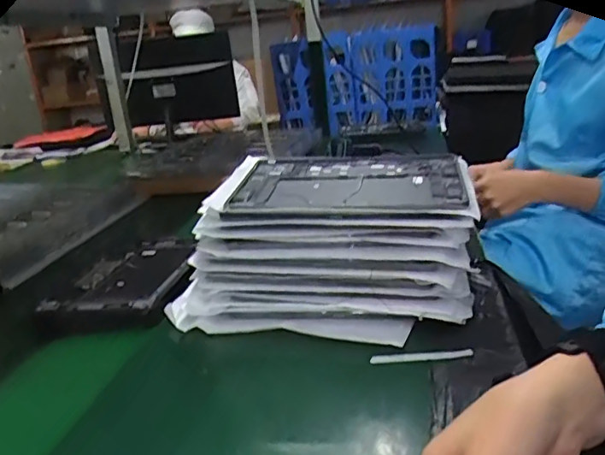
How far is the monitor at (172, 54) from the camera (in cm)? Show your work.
Edge pixels: (123, 80), (233, 68)
Real size ≈ 37.3 cm
Size in the image = √((233 − 123)² + (80 − 68)²) = 111 px
Focal length ≈ 550 px
Depth = focal length × real size ÷ size in the image = 550 × 37.3 ÷ 111 = 184.8 cm
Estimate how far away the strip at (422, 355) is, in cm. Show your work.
Edge pixels: (369, 361), (474, 353)
Real size ≈ 10.1 cm
Size in the image = √((474 − 369)² + (361 − 353)²) = 105 px
Depth = focal length × real size ÷ size in the image = 550 × 10.1 ÷ 105 = 52.9 cm
